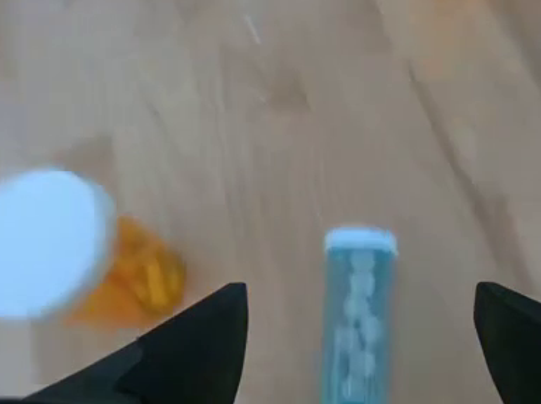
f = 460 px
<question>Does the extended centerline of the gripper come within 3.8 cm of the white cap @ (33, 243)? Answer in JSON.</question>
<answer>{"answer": false}</answer>
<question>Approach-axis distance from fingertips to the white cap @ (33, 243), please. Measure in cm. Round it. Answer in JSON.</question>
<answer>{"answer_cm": 2}</answer>
